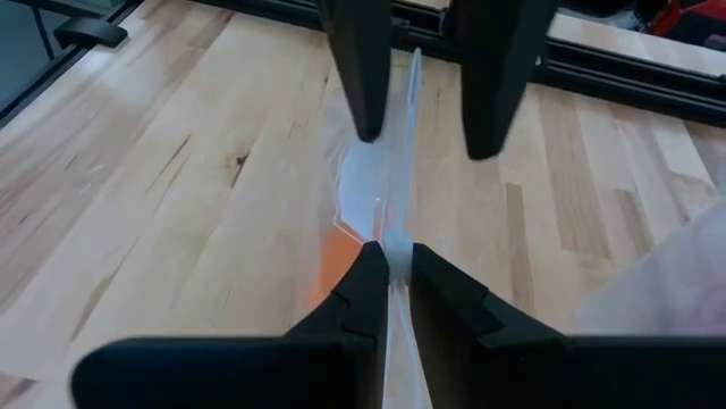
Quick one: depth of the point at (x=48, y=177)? 26.5 cm.
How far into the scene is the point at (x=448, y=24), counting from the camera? 42.0 cm.
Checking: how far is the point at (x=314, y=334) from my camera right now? 5.9 cm.
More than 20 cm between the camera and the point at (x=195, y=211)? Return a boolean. True
